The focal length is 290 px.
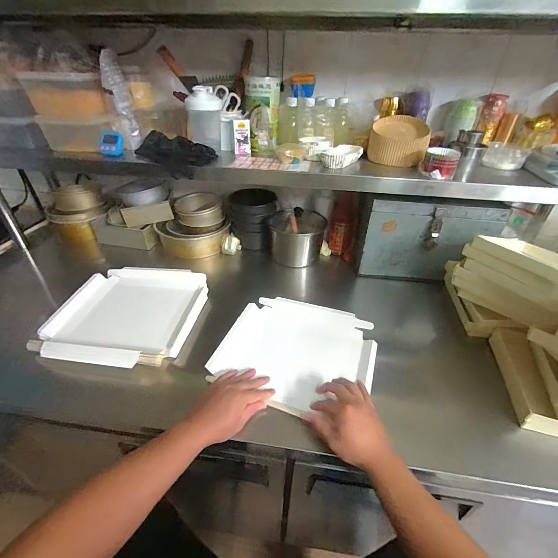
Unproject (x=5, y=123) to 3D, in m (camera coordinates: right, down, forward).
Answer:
(-0.836, -0.474, 0.908)

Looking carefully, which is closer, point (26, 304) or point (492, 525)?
point (26, 304)

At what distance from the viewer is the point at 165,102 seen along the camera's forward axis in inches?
37.36

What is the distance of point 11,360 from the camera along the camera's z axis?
103.6 cm

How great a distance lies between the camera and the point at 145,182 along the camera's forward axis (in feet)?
3.144

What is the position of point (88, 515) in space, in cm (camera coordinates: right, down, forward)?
(-23.0, 28.7, 35.0)

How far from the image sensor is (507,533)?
1.173m

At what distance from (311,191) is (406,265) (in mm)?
404

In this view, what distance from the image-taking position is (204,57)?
0.916 metres

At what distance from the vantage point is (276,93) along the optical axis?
0.809m

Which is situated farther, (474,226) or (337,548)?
(337,548)

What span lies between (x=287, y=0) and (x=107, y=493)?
109.5 cm

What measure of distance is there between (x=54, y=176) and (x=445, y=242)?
1311 mm

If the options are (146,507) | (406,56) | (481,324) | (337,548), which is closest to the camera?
(146,507)

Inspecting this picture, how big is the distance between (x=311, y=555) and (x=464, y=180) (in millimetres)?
1246

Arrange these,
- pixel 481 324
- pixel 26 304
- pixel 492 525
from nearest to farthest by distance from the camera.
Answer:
pixel 481 324, pixel 26 304, pixel 492 525

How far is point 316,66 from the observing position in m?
0.882

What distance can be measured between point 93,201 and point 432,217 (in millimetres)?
1156

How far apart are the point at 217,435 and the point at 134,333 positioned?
0.392 m

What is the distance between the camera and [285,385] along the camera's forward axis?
1.980ft

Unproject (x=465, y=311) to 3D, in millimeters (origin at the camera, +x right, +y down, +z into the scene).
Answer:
(456, 80, 711)

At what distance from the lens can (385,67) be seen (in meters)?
0.880

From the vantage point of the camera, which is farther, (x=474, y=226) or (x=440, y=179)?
(x=474, y=226)
